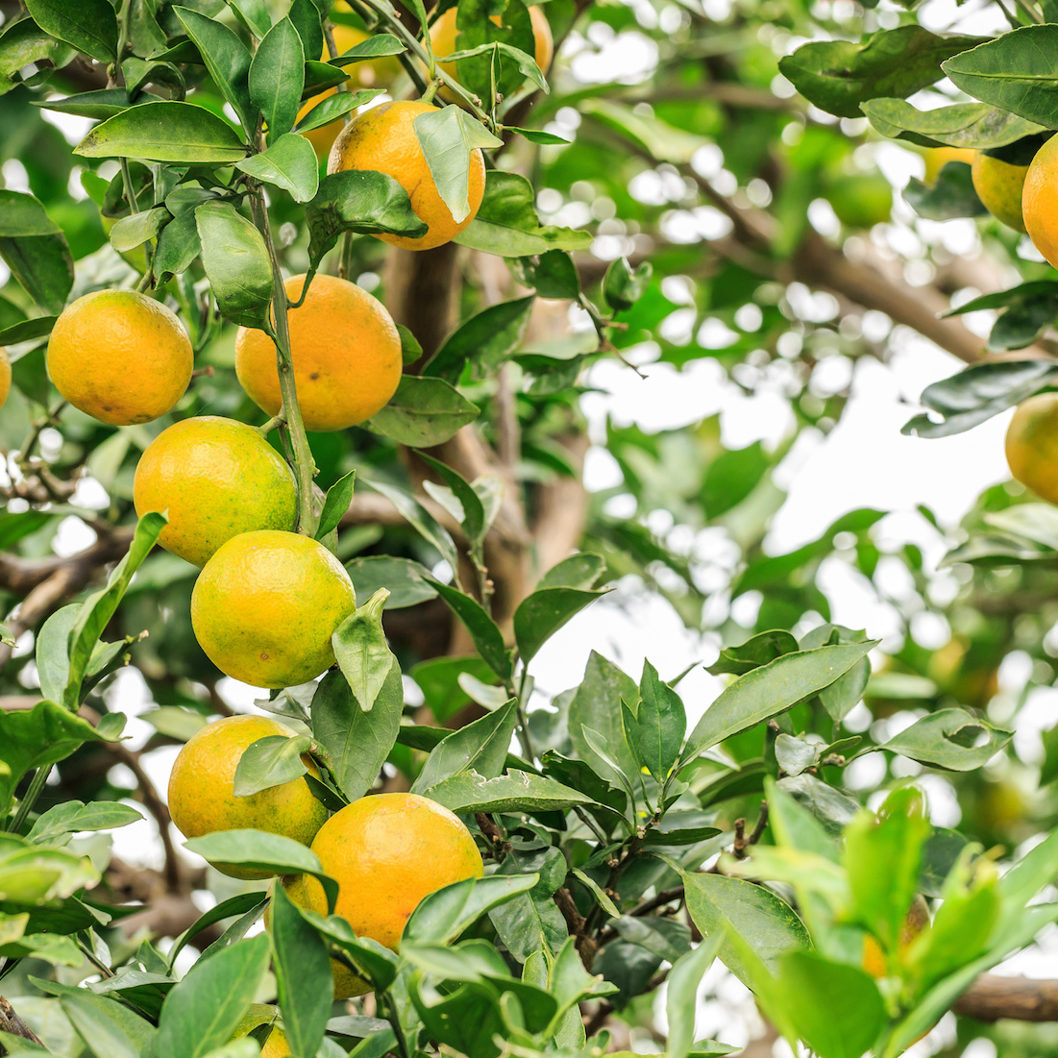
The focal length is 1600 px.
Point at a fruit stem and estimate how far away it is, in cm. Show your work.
Location: (286, 374)
Endpoints: (255, 181), (310, 533)
Span in the image = sqrt((310 - 255)^2 + (533 - 181)^2) = 356 px
Real span: about 14.6 cm
Depth = focal length * real span / span in the image = 1600 * 14.6 / 356 = 65.6 cm
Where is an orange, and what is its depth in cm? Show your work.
Location: (386, 865)
Endpoints: (315, 912), (449, 809)
Span in the image = sqrt((449 - 315)^2 + (912 - 809)^2) = 169 px
Real span: about 6.4 cm
Depth = focal length * real span / span in the image = 1600 * 6.4 / 169 = 60.6 cm
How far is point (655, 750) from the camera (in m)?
0.679
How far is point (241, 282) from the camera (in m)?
0.618
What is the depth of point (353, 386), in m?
0.711
